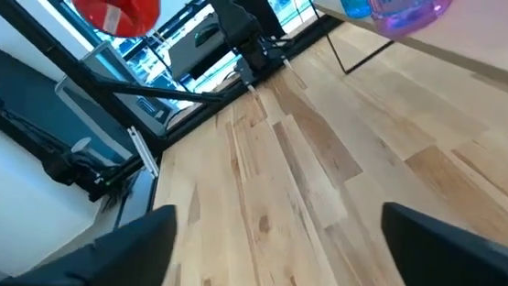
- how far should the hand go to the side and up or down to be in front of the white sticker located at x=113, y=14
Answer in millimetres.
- left by 123 mm and up by 87 mm
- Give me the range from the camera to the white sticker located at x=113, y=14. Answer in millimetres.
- 235 mm
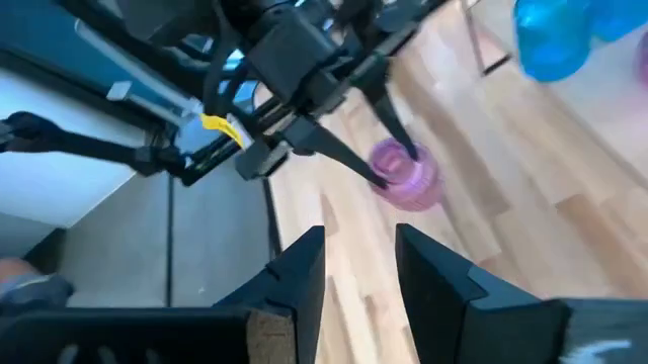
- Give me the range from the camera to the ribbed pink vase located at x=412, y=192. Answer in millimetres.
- 255 mm
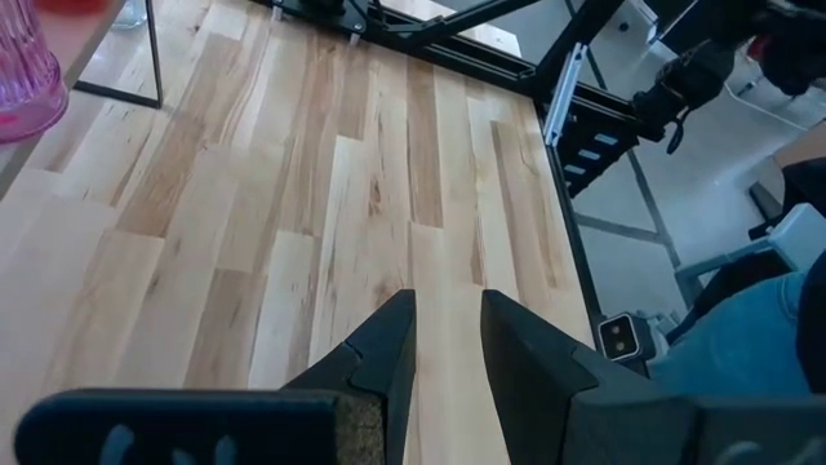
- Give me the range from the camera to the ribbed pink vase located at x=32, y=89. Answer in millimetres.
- 199 mm
